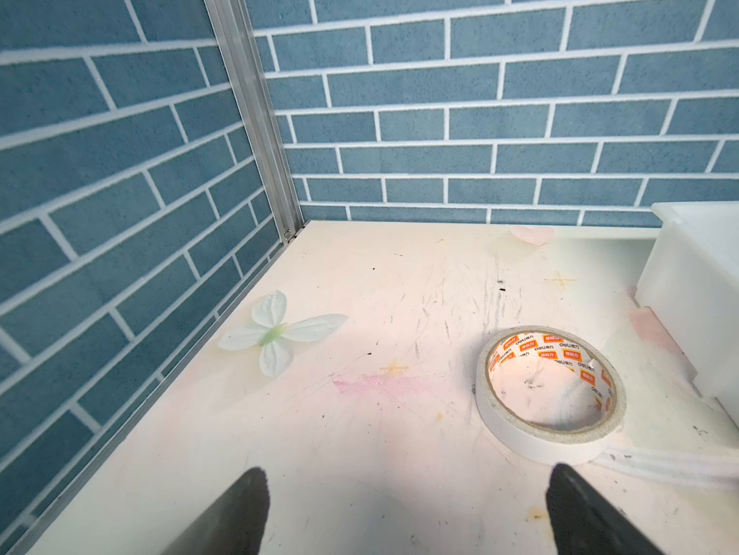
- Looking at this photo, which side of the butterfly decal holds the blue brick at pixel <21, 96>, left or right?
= left
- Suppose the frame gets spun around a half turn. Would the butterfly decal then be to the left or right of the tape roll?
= right
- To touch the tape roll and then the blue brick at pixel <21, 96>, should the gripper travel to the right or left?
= left
